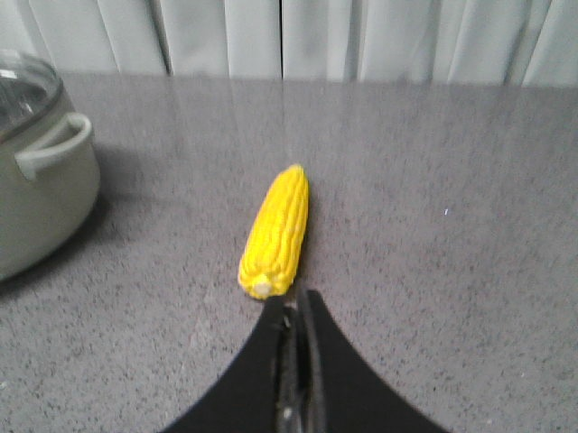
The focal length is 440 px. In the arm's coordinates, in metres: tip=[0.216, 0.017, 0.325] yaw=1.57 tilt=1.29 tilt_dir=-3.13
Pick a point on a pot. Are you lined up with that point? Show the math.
Pot: pixel (49, 167)
Spot straight below the gripper: below the image
Error right in the image ≈ -0.206 m
Error up in the image ≈ 0.243 m
Image right, in the arm's axes = (cos(yaw), sin(yaw)) = (cos(1.57), sin(1.57)) = (0.001, 1.000)
Image up, in the arm's axes = (-sin(yaw), cos(yaw)) = (-1.000, 0.001)
Move = error right × image right + error up × image up = -0.206 × (0.001, 1.000) + 0.243 × (-1.000, 0.001) = (-0.243, -0.206) m
New position = tip + move = (0.216, 0.017) + (-0.243, -0.206) = (-0.027, -0.189) m
Distance to move = √((-0.243)² + (-0.206)²) = 0.319 m
Lined up (within 0.02 m)? 0.319 ≥ 0.02, so no
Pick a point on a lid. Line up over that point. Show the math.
Lid: pixel (31, 86)
Spot straight below the gripper: below the image
Error right in the image ≈ -0.263 m
Error up in the image ≈ 0.356 m
Image right, in the arm's axes = (cos(yaw), sin(yaw)) = (cos(1.57), sin(1.57)) = (0.001, 1.000)
Image up, in the arm's axes = (-sin(yaw), cos(yaw)) = (-1.000, 0.001)
Move = error right × image right + error up × image up = -0.263 × (0.001, 1.000) + 0.356 × (-1.000, 0.001) = (-0.356, -0.263) m
New position = tip + move = (0.216, 0.017) + (-0.356, -0.263) = (-0.140, -0.246) m
Distance to move = √((-0.356)² + (-0.263)²) = 0.443 m
Already lined up (within 0.02 m)? 0.443 ≥ 0.02, so no
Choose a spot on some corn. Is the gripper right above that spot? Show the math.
Corn: pixel (267, 266)
Spot straight below the gripper: below the image
Error right in the image ≈ -0.028 m
Error up in the image ≈ 0.182 m
Image right, in the arm's axes = (cos(yaw), sin(yaw)) = (cos(1.57), sin(1.57)) = (0.001, 1.000)
Image up, in the arm's axes = (-sin(yaw), cos(yaw)) = (-1.000, 0.001)
Move = error right × image right + error up × image up = -0.028 × (0.001, 1.000) + 0.182 × (-1.000, 0.001) = (-0.182, -0.028) m
New position = tip + move = (0.216, 0.017) + (-0.182, -0.028) = (0.034, -0.011) m
Distance to move = √((-0.182)² + (-0.028)²) = 0.184 m
Lined up (within 0.02 m)? 0.184 ≥ 0.02, so no
